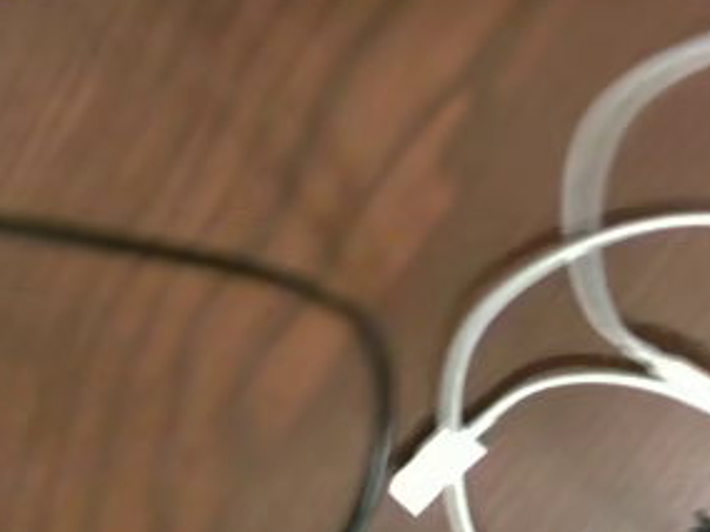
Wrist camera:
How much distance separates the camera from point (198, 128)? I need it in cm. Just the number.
25.8
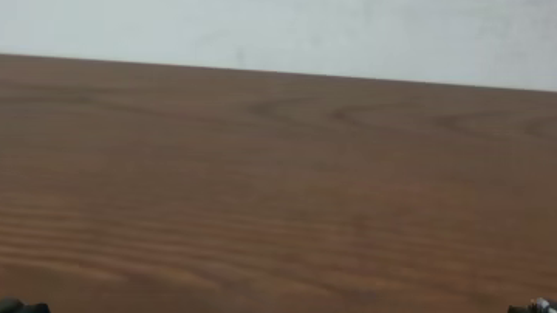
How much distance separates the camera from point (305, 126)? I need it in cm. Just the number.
50.4
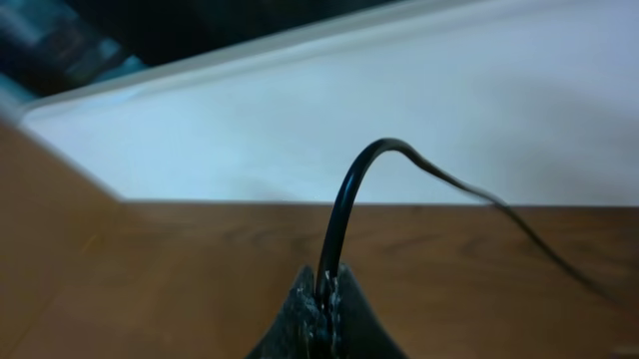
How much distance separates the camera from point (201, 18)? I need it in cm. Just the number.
54.3
